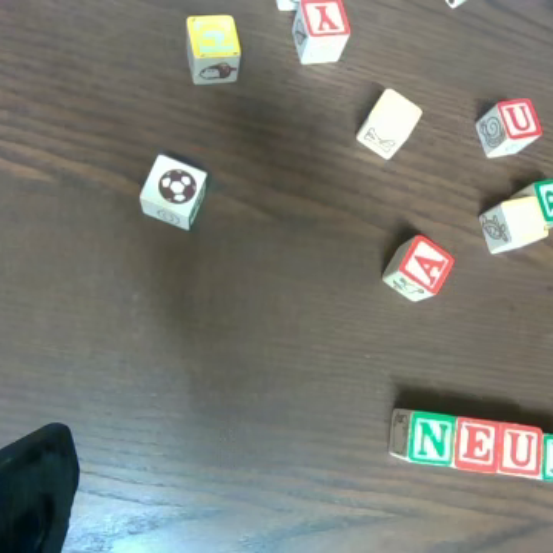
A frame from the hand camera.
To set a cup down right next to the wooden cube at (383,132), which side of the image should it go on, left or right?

Right.

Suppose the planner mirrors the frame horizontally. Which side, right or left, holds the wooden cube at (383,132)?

Left.

